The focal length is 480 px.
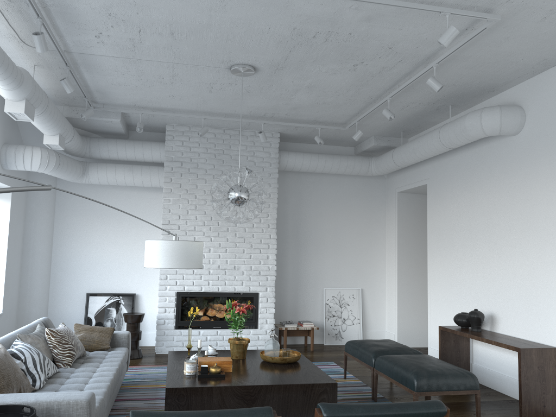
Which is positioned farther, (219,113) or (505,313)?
(219,113)

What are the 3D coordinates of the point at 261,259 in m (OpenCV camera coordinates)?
(-0.24, 0.74, 7.00)

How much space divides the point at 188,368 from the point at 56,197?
4312mm

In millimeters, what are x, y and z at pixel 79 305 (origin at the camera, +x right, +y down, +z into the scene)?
(-2877, 1413, 6979)

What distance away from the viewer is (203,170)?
693 cm

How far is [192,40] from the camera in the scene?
13.8 feet

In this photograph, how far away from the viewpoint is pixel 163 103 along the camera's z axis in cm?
598

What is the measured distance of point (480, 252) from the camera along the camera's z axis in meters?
5.53

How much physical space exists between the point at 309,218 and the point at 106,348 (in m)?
3.97

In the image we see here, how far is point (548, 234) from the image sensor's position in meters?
4.54

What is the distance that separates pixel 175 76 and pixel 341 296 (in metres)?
4.43

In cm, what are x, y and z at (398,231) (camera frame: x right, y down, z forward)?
(193, 36, 768)

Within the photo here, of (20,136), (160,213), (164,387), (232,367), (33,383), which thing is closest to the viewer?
(33,383)

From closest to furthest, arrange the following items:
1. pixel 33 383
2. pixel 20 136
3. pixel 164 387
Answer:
pixel 33 383 → pixel 164 387 → pixel 20 136

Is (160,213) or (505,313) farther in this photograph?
(160,213)

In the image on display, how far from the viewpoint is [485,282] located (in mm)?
5424

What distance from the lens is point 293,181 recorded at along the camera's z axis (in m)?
7.81

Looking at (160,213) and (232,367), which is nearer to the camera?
(232,367)

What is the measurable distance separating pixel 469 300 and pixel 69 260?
18.0 ft

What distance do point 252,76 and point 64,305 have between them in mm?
4394

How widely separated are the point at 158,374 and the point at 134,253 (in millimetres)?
2273

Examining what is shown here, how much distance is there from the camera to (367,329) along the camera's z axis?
784 cm

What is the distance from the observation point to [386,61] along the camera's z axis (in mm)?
4544
